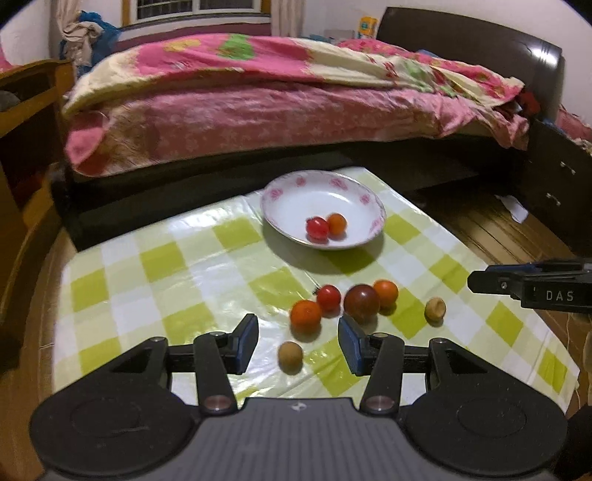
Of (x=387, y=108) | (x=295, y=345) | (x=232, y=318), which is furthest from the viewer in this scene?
(x=387, y=108)

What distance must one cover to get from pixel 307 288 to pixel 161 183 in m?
0.270

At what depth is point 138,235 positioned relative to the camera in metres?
0.358

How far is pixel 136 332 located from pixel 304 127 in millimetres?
412

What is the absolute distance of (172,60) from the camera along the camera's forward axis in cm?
36.2

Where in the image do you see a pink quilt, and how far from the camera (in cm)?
(296, 96), 42.0 cm

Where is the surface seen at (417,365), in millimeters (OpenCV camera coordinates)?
(45, 41, 91)

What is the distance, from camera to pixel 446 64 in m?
1.068

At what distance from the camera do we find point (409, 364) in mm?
92

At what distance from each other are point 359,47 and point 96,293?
6.718ft

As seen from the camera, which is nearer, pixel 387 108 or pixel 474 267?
pixel 474 267

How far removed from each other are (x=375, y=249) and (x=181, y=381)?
1.005ft

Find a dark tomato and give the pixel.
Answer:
(362,302)

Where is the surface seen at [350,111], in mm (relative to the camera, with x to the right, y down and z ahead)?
(101, -279, 469)

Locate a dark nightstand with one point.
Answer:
(559, 185)

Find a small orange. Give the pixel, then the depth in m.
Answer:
(337, 223), 0.383 m

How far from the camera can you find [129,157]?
32.8cm

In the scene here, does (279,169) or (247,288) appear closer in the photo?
(247,288)

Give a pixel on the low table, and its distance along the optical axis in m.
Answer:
(148,266), 0.325 m

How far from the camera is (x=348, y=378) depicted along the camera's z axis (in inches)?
10.04

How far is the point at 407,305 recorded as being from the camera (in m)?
0.323

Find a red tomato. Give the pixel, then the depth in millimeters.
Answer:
(317, 227), 370 millimeters

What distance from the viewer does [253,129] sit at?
0.402m
